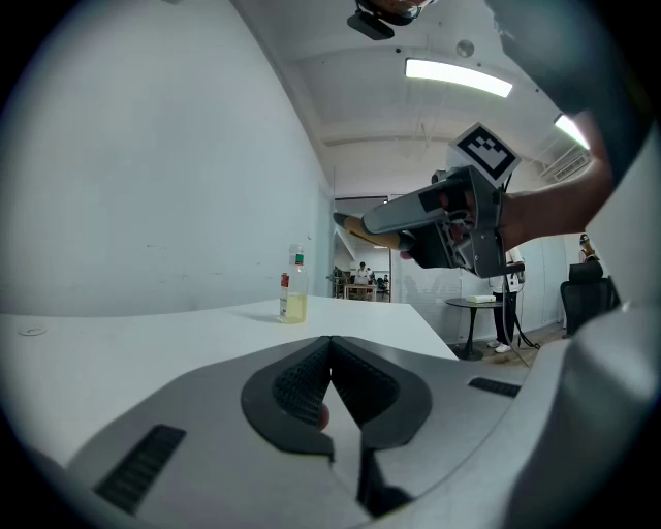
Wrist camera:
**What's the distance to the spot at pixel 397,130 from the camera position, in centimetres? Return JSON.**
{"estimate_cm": 194.7}

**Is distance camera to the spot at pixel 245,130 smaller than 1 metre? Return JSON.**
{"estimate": true}

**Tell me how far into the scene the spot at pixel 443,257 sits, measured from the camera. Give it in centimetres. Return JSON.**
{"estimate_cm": 17.4}

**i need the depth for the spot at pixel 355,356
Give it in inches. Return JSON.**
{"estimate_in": 3.0}

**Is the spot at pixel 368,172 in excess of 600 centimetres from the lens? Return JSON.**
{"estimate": false}

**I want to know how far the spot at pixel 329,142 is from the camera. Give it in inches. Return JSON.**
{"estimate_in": 90.2}

